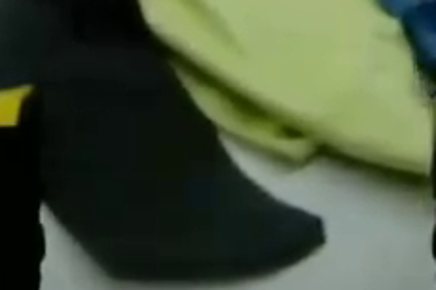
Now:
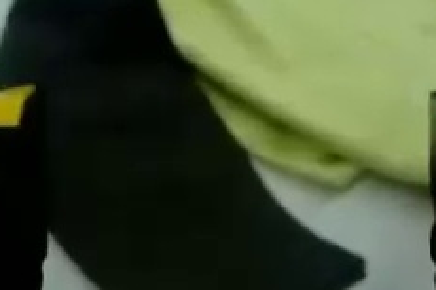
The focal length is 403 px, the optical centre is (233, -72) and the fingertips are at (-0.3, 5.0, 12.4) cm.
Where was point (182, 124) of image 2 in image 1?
[155, 94]
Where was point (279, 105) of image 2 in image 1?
[244, 83]
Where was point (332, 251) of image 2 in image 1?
[292, 213]
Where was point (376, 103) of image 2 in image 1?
[332, 88]
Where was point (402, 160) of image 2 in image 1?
[358, 137]
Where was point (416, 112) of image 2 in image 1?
[370, 98]
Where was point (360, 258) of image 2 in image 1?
[318, 219]
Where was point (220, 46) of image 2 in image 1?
[191, 31]
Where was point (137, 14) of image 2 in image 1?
[114, 5]
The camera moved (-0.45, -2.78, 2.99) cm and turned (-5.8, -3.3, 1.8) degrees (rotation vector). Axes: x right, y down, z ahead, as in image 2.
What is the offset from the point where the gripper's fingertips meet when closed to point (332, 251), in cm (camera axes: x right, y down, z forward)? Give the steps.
Match in image 1: (292, 213)
Lens distortion: too large to triangulate
Depth: about 13.9 cm
Right of the camera: about 4.6 cm
Down from the camera: about 15.1 cm
From the fingertips = (right, down, depth) - fingertips = (4.6, 15.1, 13.9) - (-0.3, 5.0, 12.4) = (4.9, 10.1, 1.5) cm
Would the fingertips close on that exact spot? no
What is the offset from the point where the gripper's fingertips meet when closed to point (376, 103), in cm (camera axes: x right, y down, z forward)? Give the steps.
Match in image 1: (332, 88)
Lens distortion: too large to triangulate
Depth: about 21.1 cm
Right of the camera: about 8.4 cm
Down from the camera: about 10.3 cm
From the fingertips = (right, down, depth) - fingertips = (8.4, 10.3, 21.1) - (-0.3, 5.0, 12.4) = (8.7, 5.3, 8.7) cm
Would the fingertips close on that exact spot? no
